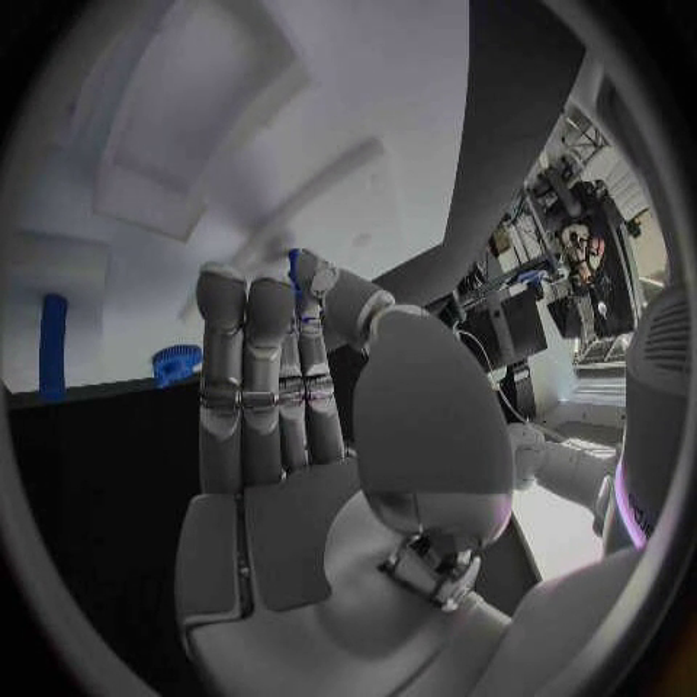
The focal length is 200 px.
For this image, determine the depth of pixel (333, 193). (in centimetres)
9.6 cm
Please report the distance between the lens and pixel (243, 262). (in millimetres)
116 mm
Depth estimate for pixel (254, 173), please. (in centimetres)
6.8 cm
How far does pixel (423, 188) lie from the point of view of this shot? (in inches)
4.5 in
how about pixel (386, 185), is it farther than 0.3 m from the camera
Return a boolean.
false
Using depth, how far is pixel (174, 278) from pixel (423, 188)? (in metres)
0.173 m
